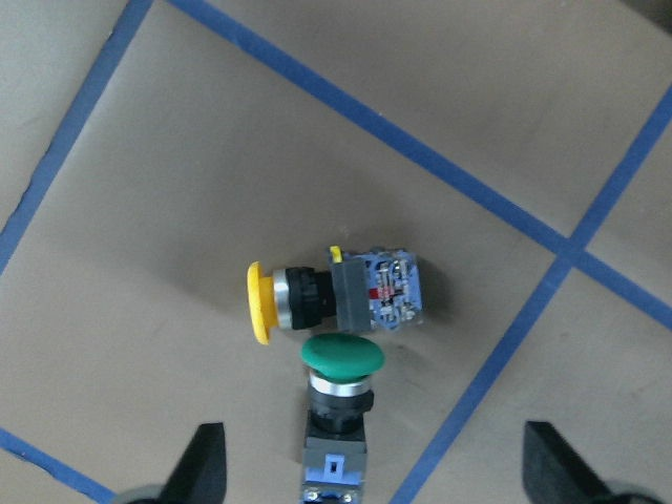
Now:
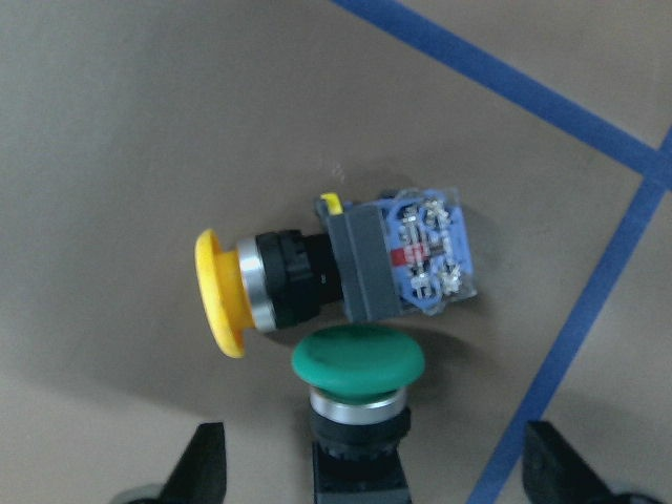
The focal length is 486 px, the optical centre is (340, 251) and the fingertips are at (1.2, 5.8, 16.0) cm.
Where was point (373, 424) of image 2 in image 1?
[347, 397]
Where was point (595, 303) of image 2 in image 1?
[516, 340]
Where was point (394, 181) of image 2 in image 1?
[381, 240]
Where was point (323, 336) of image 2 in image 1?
[322, 338]
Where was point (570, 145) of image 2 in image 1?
[505, 229]
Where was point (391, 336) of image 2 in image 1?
[364, 343]
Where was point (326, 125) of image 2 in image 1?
[339, 199]
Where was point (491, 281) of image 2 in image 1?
[439, 316]
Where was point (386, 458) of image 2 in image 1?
[354, 420]
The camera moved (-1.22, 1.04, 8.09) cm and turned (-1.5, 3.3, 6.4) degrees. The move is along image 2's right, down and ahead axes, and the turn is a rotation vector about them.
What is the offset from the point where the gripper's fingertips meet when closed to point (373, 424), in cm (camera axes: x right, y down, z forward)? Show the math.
Match in image 1: (347, 397)
Lens distortion: small
Corrected for the turn = (347, 397) rotated by (1.5, -3.3, -6.4) degrees = (335, 383)
Parallax in y = 383 − 424 = -41 px
Pixels from centre = 383 − 251 = 132 px
Depth = (focal length × move down − pixels from centre × move ahead) ÷ parallax = (486 × 1.04 − 132 × 8.09) ÷ (-41) = (505.44 − 1067.88) ÷ (-41) = -562.44 ÷ (-41) = 13.7 cm
Right of the camera = (x − centre x) × depth ÷ focal length = (373 − 340) × 13.7 ÷ 486 = 0.9 cm
Down from the camera = (y − centre y) × depth ÷ focal length = (424 − 251) × 13.7 ÷ 486 = 4.9 cm
From the fingertips = (right, down, depth) − fingertips = (0.9, 4.9, 13.7) − (1.2, 5.8, 16.0) = (-0.3, -0.9, -2.3) cm
Between the fingers? maybe
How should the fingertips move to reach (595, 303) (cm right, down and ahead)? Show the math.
Match in image 1: (516, 340)
Lens distortion: small
Corrected for the turn = (516, 340) rotated by (1.5, -3.3, -6.4) degrees = (492, 307)
Parallax in x = 492 − 595 = -103 px
Pixels from centre = 492 − 340 = 152 px
Depth = (focal length × move right − pixels from centre × move ahead) ÷ parallax = (486 × (-1.22) − 152 × 8.09) ÷ (-103) = (-592.92 − 1229.68) ÷ (-103) = -1822.6 ÷ (-103) = 17.7 cm
Right of the camera = (x − centre x) × depth ÷ focal length = (595 − 340) × 17.7 ÷ 486 = 9.3 cm
Down from the camera = (y − centre y) × depth ÷ focal length = (303 − 251) × 17.7 ÷ 486 = 1.9 cm
From the fingertips = (right, down, depth) − fingertips = (9.3, 1.9, 17.7) − (1.2, 5.8, 16.0) = (8.1, -3.9, 1.7) cm
Between the fingers? no
